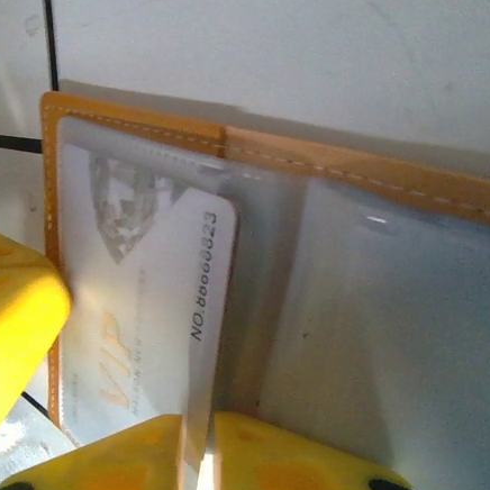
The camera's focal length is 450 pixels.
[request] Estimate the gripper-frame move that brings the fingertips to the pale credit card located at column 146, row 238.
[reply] left 0.010 m, up 0.038 m, forward 0.016 m
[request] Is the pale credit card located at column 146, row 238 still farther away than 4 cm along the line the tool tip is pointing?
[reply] no
